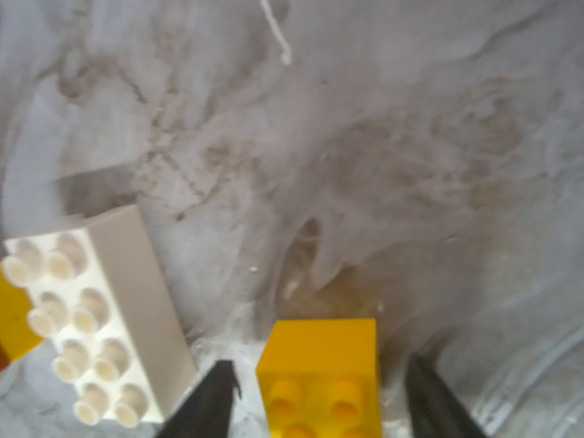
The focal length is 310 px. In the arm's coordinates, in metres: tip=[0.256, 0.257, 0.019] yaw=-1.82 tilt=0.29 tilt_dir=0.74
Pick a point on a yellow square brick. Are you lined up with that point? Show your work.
Yellow square brick: at (320, 408)
Where the gripper would land: (324, 375)
Gap right in the picture: about 0.002 m
Gap up in the picture: about 0.001 m
Picture right, in the arm's axes = (cos(yaw), sin(yaw)) = (cos(-1.82), sin(-1.82)) = (-0.247, -0.969)
Picture up, in the arm's axes = (-sin(yaw), cos(yaw)) = (0.969, -0.247)
Move = gap right * picture right + gap up * picture up = 0.002 * (-0.247, -0.969) + 0.001 * (0.969, -0.247) = (0.000, -0.002) m
New position = tip + move = (0.256, 0.257) + (0.000, -0.002) = (0.256, 0.255) m
Length of the move = sqrt(0.000^2 + (-0.002)^2) = 0.002 m
Lined up (within 0.02 m)? 0.002 < 0.02, so yes
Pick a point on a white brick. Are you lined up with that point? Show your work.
White brick: at (102, 331)
Where the gripper would land: (324, 375)
Gap right in the picture: about -0.065 m
Gap up in the picture: about 0.013 m
Picture right, in the arm's axes = (cos(yaw), sin(yaw)) = (cos(-1.82), sin(-1.82)) = (-0.247, -0.969)
Picture up, in the arm's axes = (-sin(yaw), cos(yaw)) = (0.969, -0.247)
Move = gap right * picture right + gap up * picture up = -0.065 * (-0.247, -0.969) + 0.013 * (0.969, -0.247) = (0.029, 0.060) m
New position = tip + move = (0.256, 0.257) + (0.029, 0.060) = (0.285, 0.317) m
Length of the move = sqrt(0.029^2 + 0.060^2) = 0.067 m
Lined up (within 0.02 m)? 0.067 >= 0.02, so no
